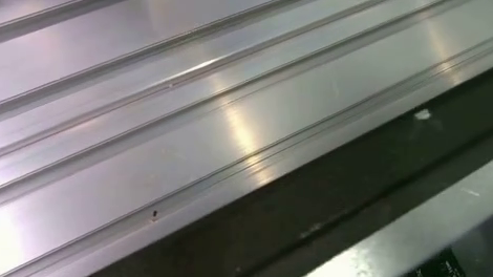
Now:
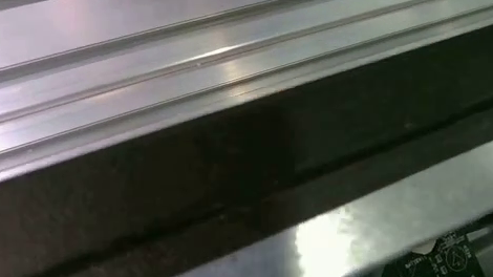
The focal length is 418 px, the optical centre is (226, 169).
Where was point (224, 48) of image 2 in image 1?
[196, 66]
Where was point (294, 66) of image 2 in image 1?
[262, 77]
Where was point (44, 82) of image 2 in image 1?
[22, 119]
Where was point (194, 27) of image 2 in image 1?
[163, 49]
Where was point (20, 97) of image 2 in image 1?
[0, 136]
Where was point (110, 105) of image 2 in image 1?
[89, 134]
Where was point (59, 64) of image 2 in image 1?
[35, 100]
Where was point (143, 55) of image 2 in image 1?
[115, 82]
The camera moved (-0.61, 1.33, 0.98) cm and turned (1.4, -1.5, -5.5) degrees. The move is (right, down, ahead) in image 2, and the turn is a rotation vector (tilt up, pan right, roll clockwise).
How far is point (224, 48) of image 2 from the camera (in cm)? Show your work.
Match in image 1: (196, 66)
Lens distortion: small
Without the rotation = (196, 66) rotated by (-1.4, 1.5, 5.5) degrees = (217, 75)
Disparity in y = 75 - 48 = 27 px
Pixels from centre = 75 - 169 = -94 px
Depth = (focal length · move down - pixels from centre · move ahead) / disparity = (418 · 1.33 - (-94) · 0.98) / 27 = (555.94 - (-92.12)) / 27 = 648.06 / 27 = 24.0 cm
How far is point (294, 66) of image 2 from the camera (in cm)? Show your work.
Match in image 1: (262, 77)
Lens distortion: small
Without the rotation = (262, 77) rotated by (-1.4, 1.5, 5.5) degrees = (281, 92)
Disparity in y = 92 - 66 = 26 px
Pixels from centre = 92 - 169 = -77 px
Depth = (focal length · move down - pixels from centre · move ahead) / disparity = (418 · 1.33 - (-77) · 0.98) / 26 = (555.94 - (-75.46)) / 26 = 631.4 / 26 = 24.3 cm
